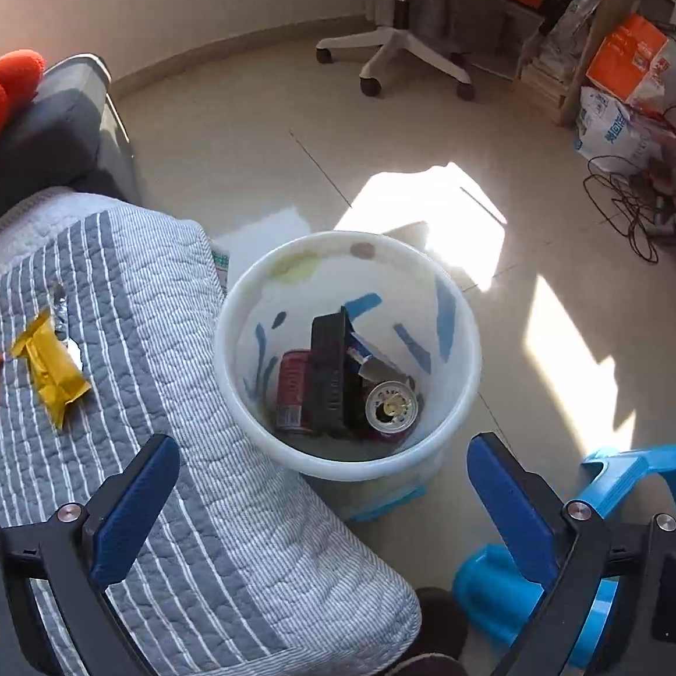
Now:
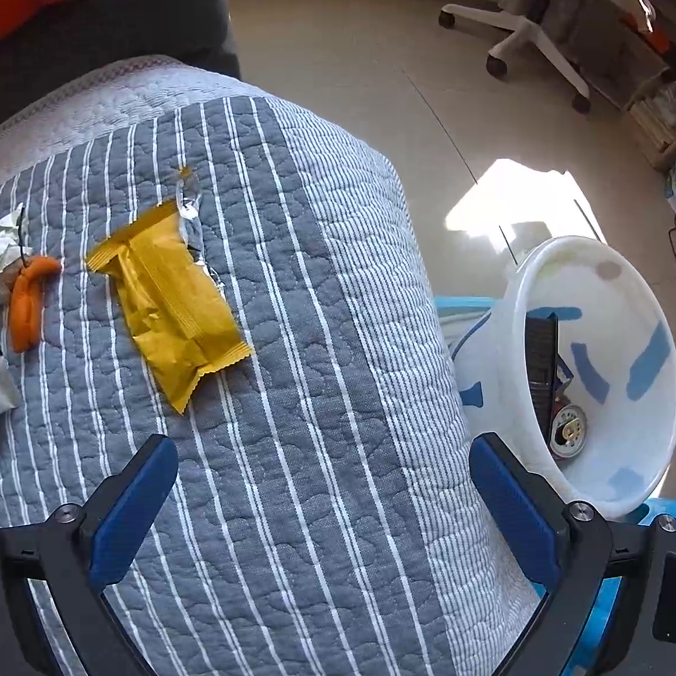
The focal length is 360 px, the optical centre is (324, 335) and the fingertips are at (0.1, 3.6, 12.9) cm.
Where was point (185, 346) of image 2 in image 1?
[56, 389]
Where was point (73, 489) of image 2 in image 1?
[19, 493]
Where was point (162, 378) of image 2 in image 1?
[51, 412]
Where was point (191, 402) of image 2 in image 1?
[67, 424]
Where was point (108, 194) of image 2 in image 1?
[22, 306]
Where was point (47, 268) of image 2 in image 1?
out of view
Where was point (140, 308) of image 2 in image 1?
[39, 373]
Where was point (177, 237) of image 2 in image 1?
[50, 327]
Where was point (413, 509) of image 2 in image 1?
[191, 477]
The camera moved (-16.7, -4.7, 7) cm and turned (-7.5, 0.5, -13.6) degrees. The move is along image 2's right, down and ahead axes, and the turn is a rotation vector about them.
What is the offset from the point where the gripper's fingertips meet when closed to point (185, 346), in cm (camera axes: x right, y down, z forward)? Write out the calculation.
Same point in image 1: (56, 389)
Lens distortion: too large to triangulate
Depth ≈ 17.8 cm
Right of the camera ≈ -7.3 cm
Down from the camera ≈ 0.6 cm
Offset = (right, down, depth) - fingertips = (-7.3, 0.6, 17.8) - (0.1, 3.6, 12.9) = (-7.4, -3.0, 4.9) cm
Between the fingers? no
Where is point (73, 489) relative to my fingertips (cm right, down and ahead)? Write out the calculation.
Same point in image 1: (19, 493)
Lens distortion: noticeable, but triangulation still works here
Without the rotation = (19, 493) rotated by (7.5, -0.5, 13.6) degrees = (2, 368)
Shift in y = 368 - 489 = -121 px
Pixels from centre = 368 - 335 = 33 px
Depth = (focal length × move down - pixels from centre × move ahead) / shift = (360 × (-4.7) - 33 × 7) / (-121) = (-1692 - 231) / (-121) = -1923 / (-121) = 15.9 cm
Right of the camera ≈ -14.8 cm
Down from the camera ≈ 9.1 cm
Offset = (right, down, depth) - fingertips = (-14.8, 9.1, 15.9) - (0.1, 3.6, 12.9) = (-14.9, 5.5, 3.0) cm
Between the fingers? no
